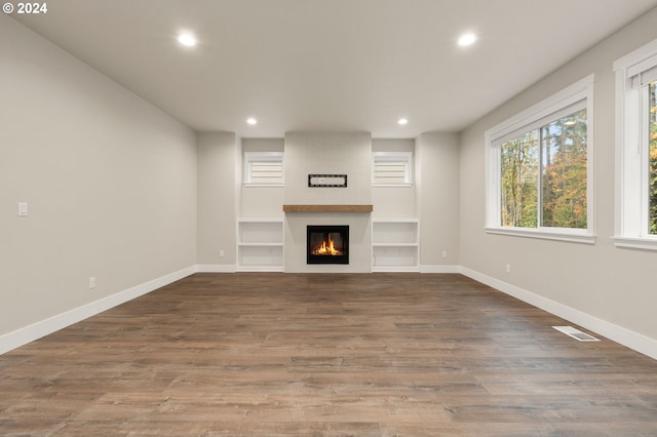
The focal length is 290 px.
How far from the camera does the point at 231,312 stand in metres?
3.25

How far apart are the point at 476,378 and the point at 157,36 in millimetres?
3685

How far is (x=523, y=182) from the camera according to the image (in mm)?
3984

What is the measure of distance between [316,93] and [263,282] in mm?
2999

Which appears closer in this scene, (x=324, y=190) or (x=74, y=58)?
(x=74, y=58)

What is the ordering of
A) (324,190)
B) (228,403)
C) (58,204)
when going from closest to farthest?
1. (228,403)
2. (58,204)
3. (324,190)

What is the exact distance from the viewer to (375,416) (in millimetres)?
1530

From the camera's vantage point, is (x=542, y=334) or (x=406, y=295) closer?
(x=542, y=334)

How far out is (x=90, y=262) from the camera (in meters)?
3.10

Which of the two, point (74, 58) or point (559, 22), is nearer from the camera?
point (559, 22)

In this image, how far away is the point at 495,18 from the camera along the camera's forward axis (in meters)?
2.32

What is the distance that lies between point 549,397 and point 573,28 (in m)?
2.86

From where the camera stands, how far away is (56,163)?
8.97 feet

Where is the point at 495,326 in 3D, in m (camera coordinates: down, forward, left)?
(1.04, 2.79, -1.61)

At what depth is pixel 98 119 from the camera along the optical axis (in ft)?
10.6

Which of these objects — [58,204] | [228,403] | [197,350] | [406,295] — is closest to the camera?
[228,403]

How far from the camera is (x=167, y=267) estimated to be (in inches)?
181

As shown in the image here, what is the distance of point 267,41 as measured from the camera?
2.63 metres

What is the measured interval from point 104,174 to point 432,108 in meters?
4.36

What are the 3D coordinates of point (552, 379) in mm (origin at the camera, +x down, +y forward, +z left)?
(1045, 1883, -1460)

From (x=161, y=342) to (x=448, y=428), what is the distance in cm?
224

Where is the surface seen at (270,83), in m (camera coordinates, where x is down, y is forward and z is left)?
(-1.61, 3.46, 0.69)

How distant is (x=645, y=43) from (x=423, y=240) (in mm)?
3838
